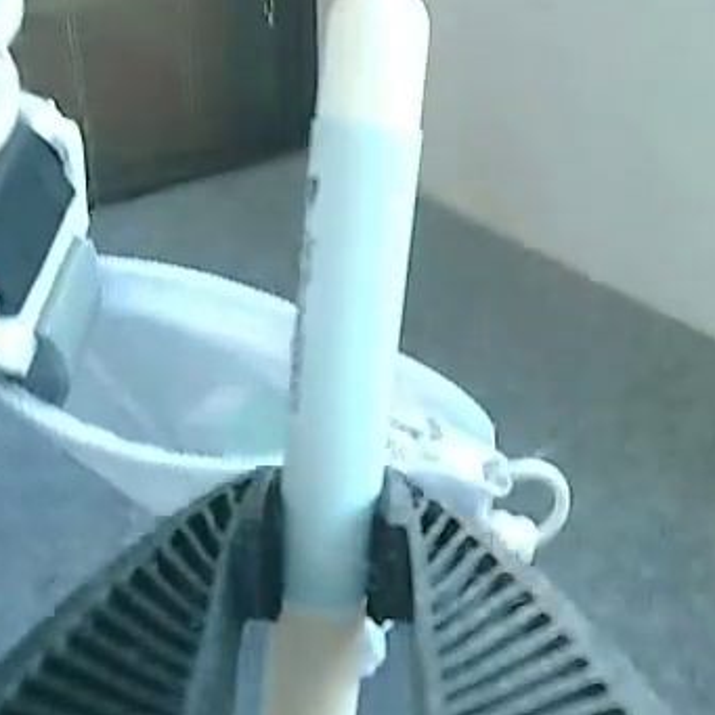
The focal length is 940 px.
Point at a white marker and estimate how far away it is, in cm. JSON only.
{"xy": [353, 294], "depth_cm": 11.4}
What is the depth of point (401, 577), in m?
0.11
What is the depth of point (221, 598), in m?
0.10
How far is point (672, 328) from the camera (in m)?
0.57
